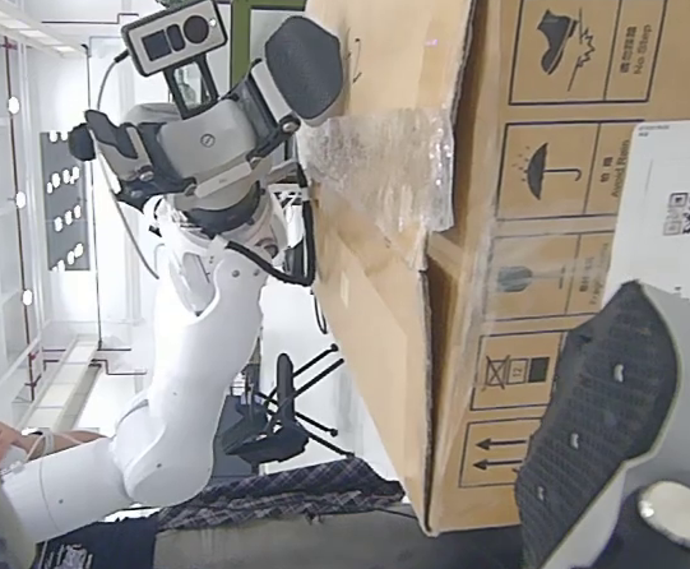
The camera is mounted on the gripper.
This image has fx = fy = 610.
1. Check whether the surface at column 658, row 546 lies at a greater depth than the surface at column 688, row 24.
no
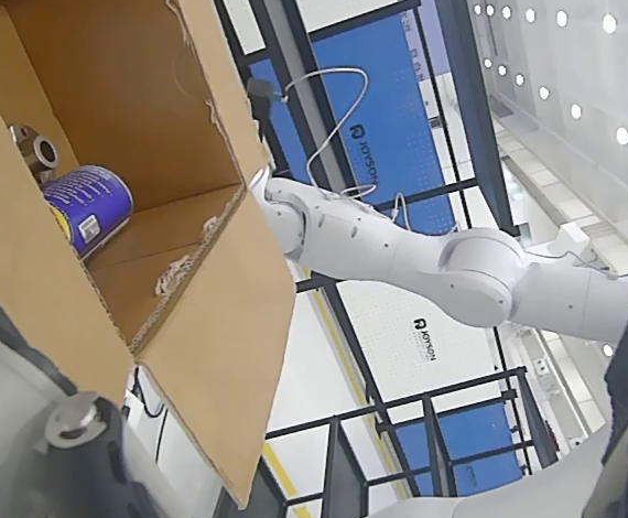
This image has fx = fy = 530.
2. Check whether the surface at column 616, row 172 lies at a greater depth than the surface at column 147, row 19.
yes
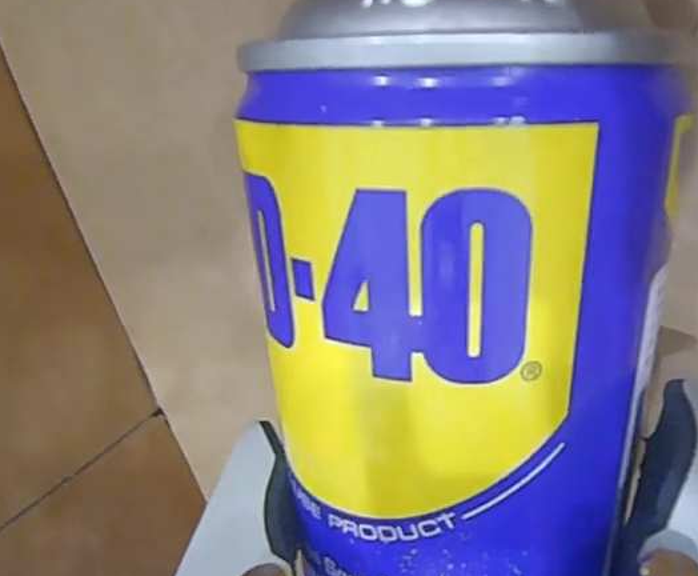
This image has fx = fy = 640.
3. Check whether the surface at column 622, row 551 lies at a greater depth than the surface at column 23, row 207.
no
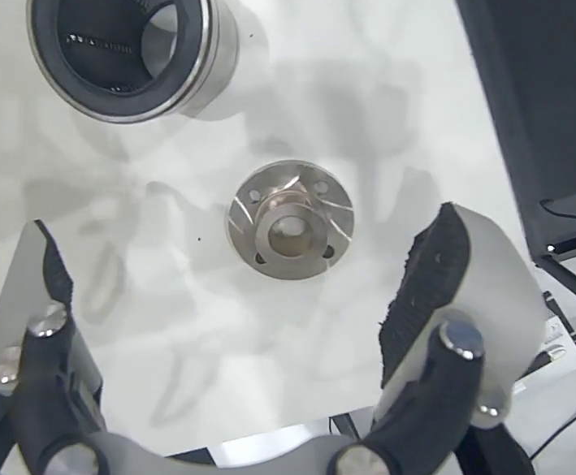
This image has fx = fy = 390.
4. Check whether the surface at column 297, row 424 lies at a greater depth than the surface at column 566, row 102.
no
